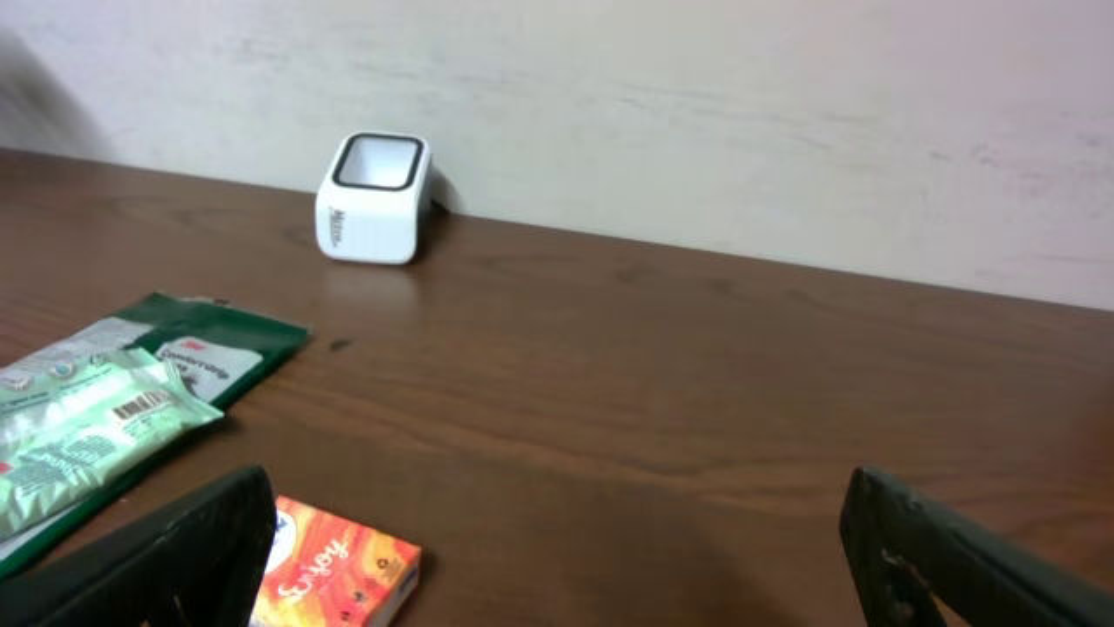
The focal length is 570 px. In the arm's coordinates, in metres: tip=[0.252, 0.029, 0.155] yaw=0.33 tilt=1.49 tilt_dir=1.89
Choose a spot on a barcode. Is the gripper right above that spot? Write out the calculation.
Barcode: pixel (148, 401)
Spot straight below the gripper: below the picture
Offset right in the picture ≈ -0.204 m
Offset up in the picture ≈ 0.164 m
Picture right, in the arm's axes = (cos(yaw), sin(yaw)) = (cos(0.33), sin(0.33)) = (0.946, 0.324)
Picture up, in the arm's axes = (-sin(yaw), cos(yaw)) = (-0.324, 0.946)
Move = offset right × picture right + offset up × picture up = -0.204 × (0.946, 0.324) + 0.164 × (-0.324, 0.946) = (-0.246, 0.089) m
New position = tip + move = (0.252, 0.029) + (-0.246, 0.089) = (0.006, 0.118) m
Distance to move = √((-0.246)² + 0.089²) = 0.262 m
Lined up (within 0.02 m)? 0.262 ≥ 0.02, so no
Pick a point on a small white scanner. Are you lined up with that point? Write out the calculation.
Small white scanner: pixel (373, 194)
Spot straight below the gripper: below the picture
Offset right in the picture ≈ -0.151 m
Offset up in the picture ≈ 0.403 m
Picture right, in the arm's axes = (cos(yaw), sin(yaw)) = (cos(0.33), sin(0.33)) = (0.946, 0.324)
Picture up, in the arm's axes = (-sin(yaw), cos(yaw)) = (-0.324, 0.946)
Move = offset right × picture right + offset up × picture up = -0.151 × (0.946, 0.324) + 0.403 × (-0.324, 0.946) = (-0.273, 0.332) m
New position = tip + move = (0.252, 0.029) + (-0.273, 0.332) = (-0.021, 0.361) m
Distance to move = √((-0.273)² + 0.332²) = 0.430 m
Lined up (within 0.02 m)? 0.430 ≥ 0.02, so no
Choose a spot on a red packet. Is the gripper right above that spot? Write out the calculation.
Red packet: pixel (342, 568)
Spot straight below the gripper: below the picture
Offset right in the picture ≈ -0.076 m
Offset up in the picture ≈ 0.077 m
Picture right, in the arm's axes = (cos(yaw), sin(yaw)) = (cos(0.33), sin(0.33)) = (0.946, 0.324)
Picture up, in the arm's axes = (-sin(yaw), cos(yaw)) = (-0.324, 0.946)
Move = offset right × picture right + offset up × picture up = -0.076 × (0.946, 0.324) + 0.077 × (-0.324, 0.946) = (-0.097, 0.048) m
New position = tip + move = (0.252, 0.029) + (-0.097, 0.048) = (0.155, 0.077) m
Distance to move = √((-0.097)² + 0.048²) = 0.108 m
Lined up (within 0.02 m)? 0.108 ≥ 0.02, so no
